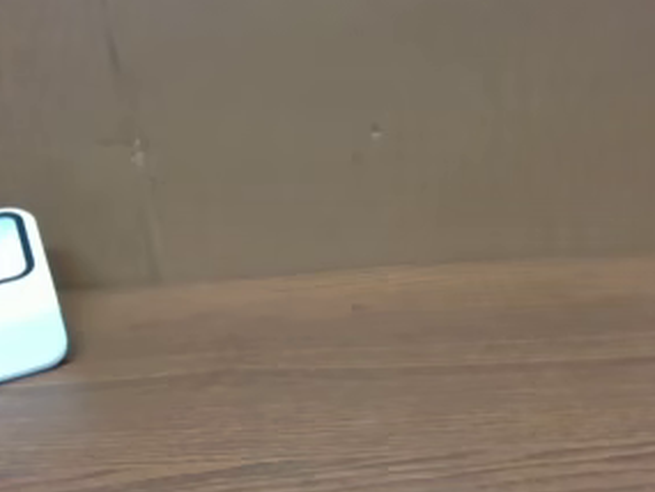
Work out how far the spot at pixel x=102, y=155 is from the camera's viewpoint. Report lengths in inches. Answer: It's roughly 23.9 inches from the lens.
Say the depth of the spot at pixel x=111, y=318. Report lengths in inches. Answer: 23.2 inches.
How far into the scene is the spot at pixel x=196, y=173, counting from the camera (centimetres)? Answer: About 60.9 centimetres from the camera.
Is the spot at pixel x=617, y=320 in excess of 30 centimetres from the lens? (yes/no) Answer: yes
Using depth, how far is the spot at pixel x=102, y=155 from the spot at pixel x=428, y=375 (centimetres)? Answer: roughly 32.3 centimetres
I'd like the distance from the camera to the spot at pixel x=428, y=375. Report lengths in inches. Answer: I'd say 18.4 inches.
